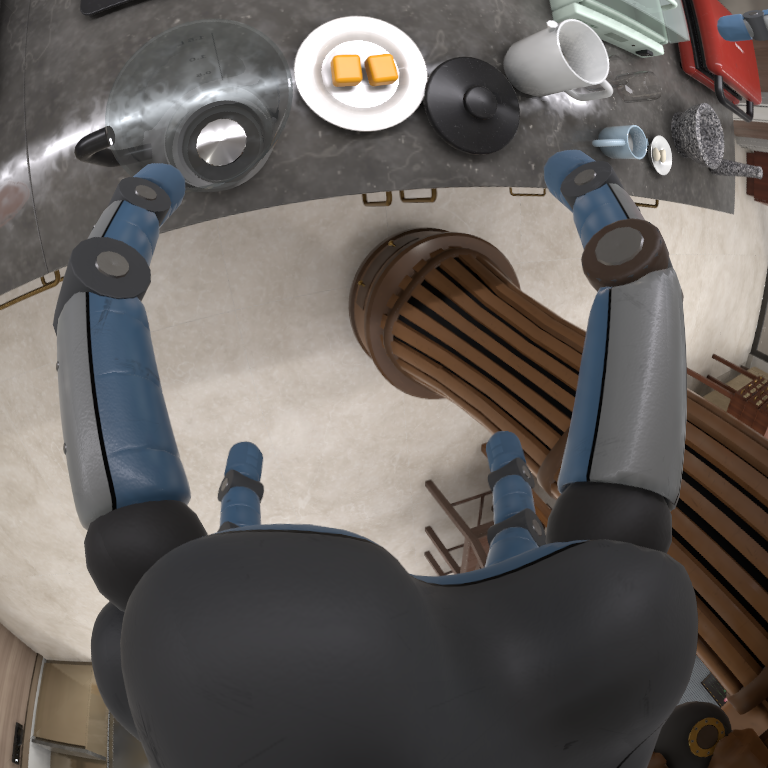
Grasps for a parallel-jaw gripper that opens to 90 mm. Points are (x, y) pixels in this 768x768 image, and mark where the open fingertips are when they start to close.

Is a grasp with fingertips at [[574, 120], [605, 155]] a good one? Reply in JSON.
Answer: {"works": false, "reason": "slips"}

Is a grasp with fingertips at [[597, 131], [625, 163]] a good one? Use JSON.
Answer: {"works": true}

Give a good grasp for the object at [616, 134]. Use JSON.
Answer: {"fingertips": [[598, 129], [626, 163]]}

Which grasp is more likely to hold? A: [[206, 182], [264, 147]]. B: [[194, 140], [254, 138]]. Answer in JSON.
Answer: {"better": "B", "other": "slips"}

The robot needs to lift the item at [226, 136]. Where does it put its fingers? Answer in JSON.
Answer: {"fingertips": [[194, 162], [252, 127]]}

